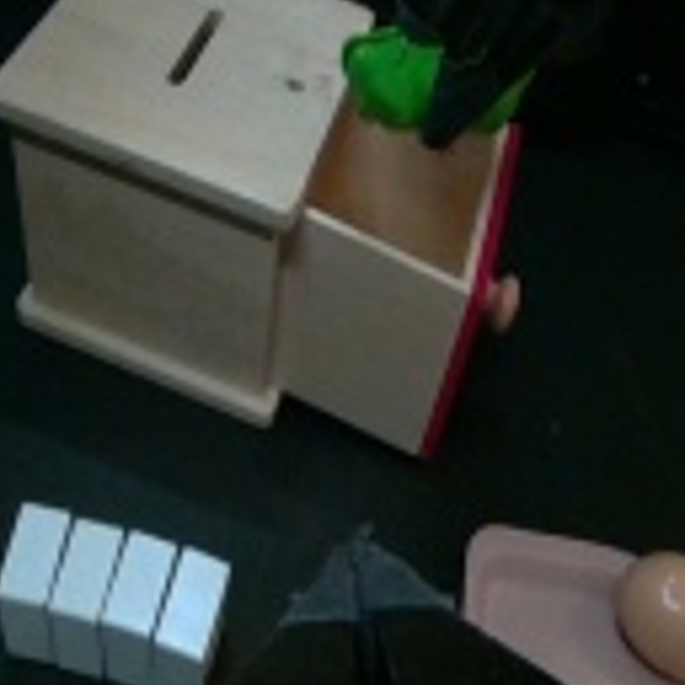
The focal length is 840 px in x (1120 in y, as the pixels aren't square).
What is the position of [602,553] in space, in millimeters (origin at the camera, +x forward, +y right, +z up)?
(468, 146, -89)

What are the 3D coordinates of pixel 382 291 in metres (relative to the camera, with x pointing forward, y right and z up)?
(0.441, 0.021, 0.019)

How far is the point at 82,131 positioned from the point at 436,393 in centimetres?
21.1

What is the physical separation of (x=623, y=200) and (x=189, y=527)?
420 mm

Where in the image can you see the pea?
(425,72)

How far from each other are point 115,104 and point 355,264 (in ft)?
0.453

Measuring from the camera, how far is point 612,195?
692 mm

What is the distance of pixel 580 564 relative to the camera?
0.462m

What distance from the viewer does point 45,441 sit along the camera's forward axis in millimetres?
474

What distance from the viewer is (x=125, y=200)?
1.462 feet

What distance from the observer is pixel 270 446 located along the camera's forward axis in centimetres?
49.8

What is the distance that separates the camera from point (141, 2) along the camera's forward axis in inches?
19.47

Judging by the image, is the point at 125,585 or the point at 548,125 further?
the point at 548,125

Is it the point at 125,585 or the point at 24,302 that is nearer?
the point at 125,585

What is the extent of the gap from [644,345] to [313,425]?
0.251m

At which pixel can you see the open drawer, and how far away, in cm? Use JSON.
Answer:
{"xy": [425, 297], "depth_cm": 43.5}

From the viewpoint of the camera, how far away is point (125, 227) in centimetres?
45.7

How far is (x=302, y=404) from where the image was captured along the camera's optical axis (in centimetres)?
52.0
